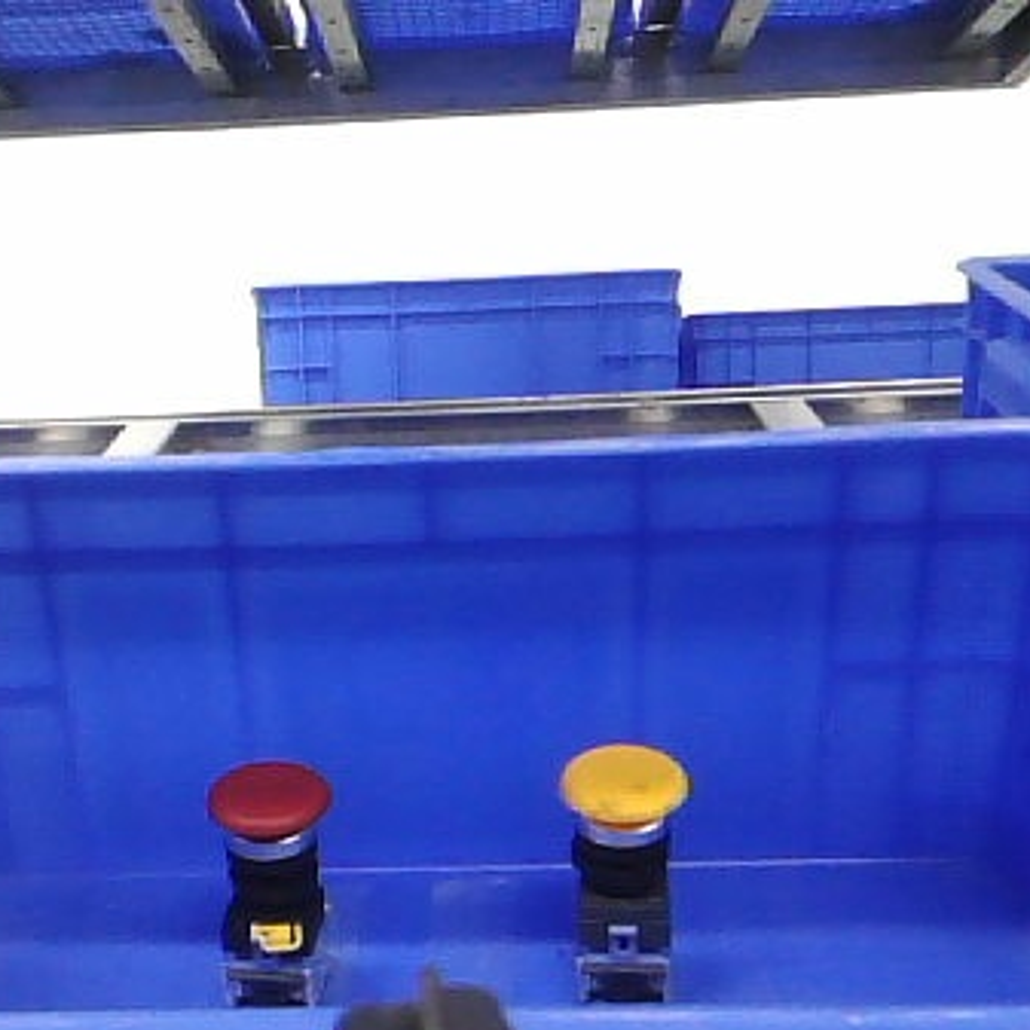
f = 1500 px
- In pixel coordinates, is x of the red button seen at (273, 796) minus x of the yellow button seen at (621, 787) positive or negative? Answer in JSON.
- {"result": "negative"}
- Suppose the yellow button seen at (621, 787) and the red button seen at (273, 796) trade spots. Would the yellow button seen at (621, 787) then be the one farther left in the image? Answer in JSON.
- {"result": "yes"}
